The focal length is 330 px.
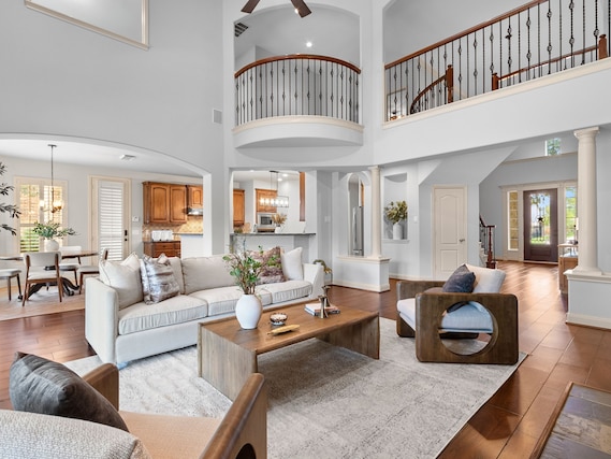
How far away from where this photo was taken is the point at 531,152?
10.1 metres

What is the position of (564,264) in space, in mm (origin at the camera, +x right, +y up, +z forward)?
(4588, -630, 6123)

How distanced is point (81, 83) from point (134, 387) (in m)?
3.93

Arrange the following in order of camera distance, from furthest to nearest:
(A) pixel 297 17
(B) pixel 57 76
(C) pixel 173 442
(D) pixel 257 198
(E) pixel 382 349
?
(D) pixel 257 198 > (A) pixel 297 17 > (B) pixel 57 76 > (E) pixel 382 349 > (C) pixel 173 442

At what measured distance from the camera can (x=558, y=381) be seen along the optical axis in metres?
2.66

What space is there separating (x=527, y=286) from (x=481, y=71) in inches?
218

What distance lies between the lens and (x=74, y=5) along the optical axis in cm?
426

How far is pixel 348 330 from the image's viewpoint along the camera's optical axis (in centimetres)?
318

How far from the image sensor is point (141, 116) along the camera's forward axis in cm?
479

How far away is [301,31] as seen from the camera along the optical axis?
707 cm

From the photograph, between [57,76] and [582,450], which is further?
[57,76]

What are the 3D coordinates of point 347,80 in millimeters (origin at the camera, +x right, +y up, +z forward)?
(742, 2680, 6008)

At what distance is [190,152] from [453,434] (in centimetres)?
506

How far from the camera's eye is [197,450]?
1141 mm

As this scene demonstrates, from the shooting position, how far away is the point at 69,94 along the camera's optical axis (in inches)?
162

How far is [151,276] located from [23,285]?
490 centimetres

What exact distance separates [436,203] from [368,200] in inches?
59.0

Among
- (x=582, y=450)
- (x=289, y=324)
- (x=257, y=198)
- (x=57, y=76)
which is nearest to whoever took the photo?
(x=582, y=450)

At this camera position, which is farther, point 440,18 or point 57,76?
point 440,18

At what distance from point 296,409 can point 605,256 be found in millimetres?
5131

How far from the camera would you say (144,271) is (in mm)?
3287

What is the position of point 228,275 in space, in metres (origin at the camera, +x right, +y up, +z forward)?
(-0.96, -0.57, 4.08)

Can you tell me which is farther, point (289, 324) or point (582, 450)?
point (289, 324)
